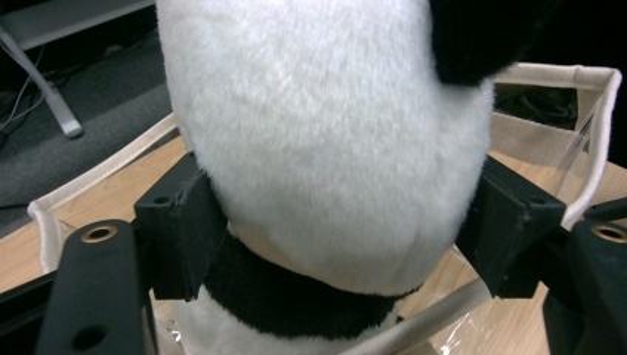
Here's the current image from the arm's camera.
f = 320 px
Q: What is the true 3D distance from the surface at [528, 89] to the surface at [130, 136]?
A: Roughly 1.56 metres in a straight line.
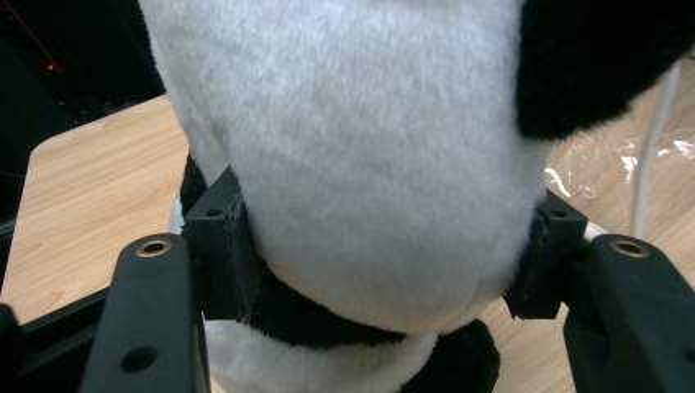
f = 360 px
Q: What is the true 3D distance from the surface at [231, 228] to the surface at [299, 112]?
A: Roughly 0.03 metres in a straight line.
